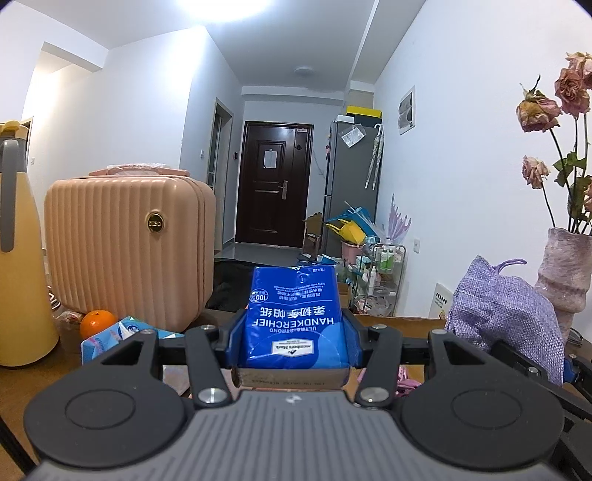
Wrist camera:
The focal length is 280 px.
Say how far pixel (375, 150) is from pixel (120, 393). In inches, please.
It comes to 118.0 in.
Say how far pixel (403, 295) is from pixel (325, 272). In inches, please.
It comes to 73.5 in.
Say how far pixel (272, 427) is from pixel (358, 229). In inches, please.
It comes to 99.7 in.
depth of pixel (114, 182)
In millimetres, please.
319 mm from the camera.
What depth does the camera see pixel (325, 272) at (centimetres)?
It's 16.0 cm away.
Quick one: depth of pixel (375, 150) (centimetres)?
270.9 cm or so.
